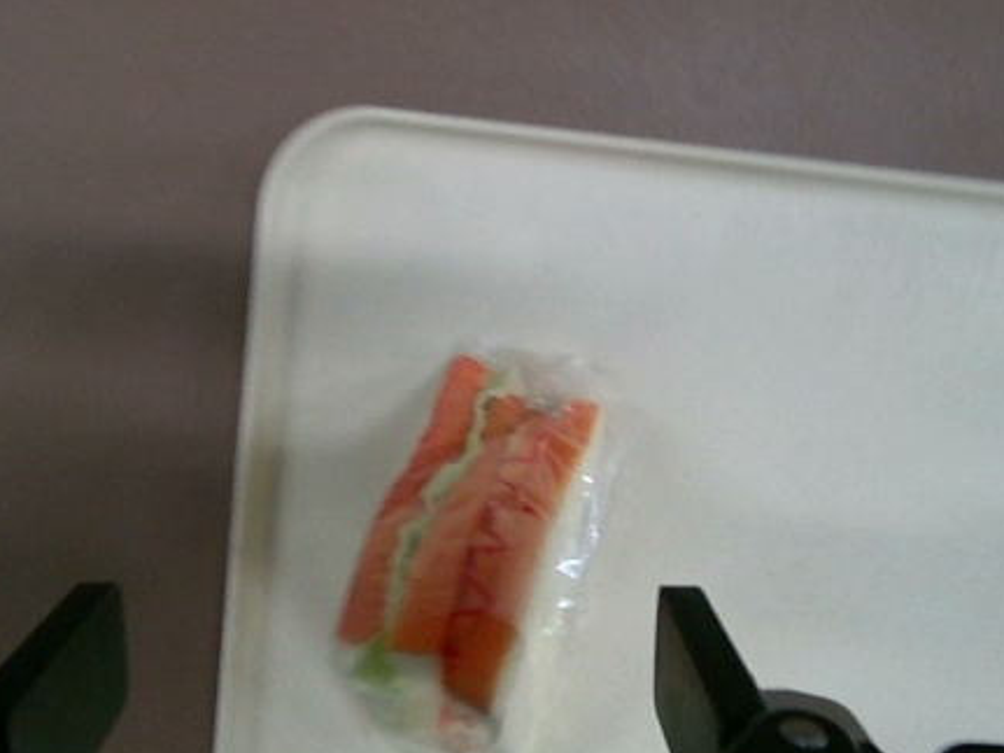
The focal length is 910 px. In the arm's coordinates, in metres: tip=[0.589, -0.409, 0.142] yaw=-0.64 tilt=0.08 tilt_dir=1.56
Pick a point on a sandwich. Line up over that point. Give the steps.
Sandwich: pixel (478, 595)
Spot straight below the gripper: (438, 453)
Gap right in the image ≈ 0.013 m
Gap up in the image ≈ -0.021 m
Image right, in the arm's axes = (cos(yaw), sin(yaw)) = (cos(-0.64), sin(-0.64)) = (0.802, -0.597)
Image up, in the arm's axes = (-sin(yaw), cos(yaw)) = (0.597, 0.802)
Move = gap right * image right + gap up * image up = 0.013 * (0.802, -0.597) + (-0.021) * (0.597, 0.802) = (-0.002, -0.025) m
Target = tip + move = (0.589, -0.409) + (-0.002, -0.025) = (0.587, -0.434) m
Distance to move = sqrt((-0.002)^2 + (-0.025)^2) = 0.025 m
Already lined up (within 0.02 m)? 0.025 >= 0.02, so no
